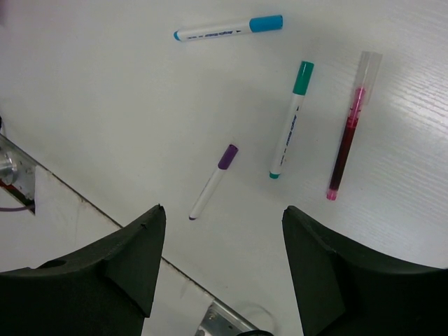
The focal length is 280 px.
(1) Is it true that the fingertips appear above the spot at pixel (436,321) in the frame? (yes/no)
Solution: Yes.
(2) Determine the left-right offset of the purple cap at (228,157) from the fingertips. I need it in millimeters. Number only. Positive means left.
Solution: -4
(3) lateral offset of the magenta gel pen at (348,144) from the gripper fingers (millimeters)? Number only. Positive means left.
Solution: -116
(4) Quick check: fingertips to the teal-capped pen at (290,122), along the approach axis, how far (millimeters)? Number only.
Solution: 136
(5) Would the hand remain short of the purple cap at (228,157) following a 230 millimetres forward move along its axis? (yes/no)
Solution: No.
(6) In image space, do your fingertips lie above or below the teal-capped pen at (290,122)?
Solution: Below.
